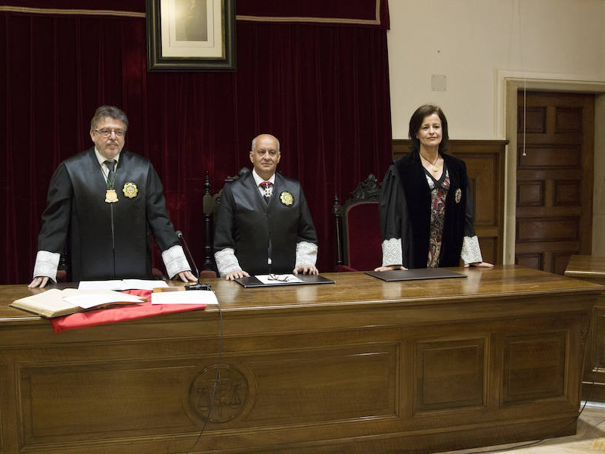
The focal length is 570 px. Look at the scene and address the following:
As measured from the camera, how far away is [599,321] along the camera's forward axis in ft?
9.89

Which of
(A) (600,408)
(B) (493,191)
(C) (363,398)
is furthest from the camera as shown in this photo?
(B) (493,191)

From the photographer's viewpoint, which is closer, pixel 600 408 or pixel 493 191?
pixel 600 408

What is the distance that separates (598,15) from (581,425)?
11.9 ft

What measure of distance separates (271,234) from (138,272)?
72 cm

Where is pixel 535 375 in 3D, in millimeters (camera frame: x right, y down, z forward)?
(997, 635, 2456)

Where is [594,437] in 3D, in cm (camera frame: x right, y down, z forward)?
(132, 96, 261)

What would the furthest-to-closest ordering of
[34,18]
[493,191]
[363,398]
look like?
1. [493,191]
2. [34,18]
3. [363,398]

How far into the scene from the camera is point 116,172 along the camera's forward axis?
112 inches

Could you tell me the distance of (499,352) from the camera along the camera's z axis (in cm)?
239

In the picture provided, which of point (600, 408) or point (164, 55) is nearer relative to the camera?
point (600, 408)

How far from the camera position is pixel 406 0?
4.38 metres

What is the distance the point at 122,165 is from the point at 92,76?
4.21 ft

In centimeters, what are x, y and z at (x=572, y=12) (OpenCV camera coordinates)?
(224, -178, 478)

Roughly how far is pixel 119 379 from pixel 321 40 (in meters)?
2.97

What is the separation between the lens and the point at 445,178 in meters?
2.98

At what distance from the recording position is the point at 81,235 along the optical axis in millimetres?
2820

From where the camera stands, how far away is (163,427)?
2.07 m

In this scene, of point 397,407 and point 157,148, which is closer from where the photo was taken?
point 397,407

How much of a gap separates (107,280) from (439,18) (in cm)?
323

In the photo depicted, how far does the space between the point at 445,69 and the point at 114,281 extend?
3157 mm

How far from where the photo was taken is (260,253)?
3067 millimetres

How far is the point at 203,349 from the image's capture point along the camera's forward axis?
208 cm
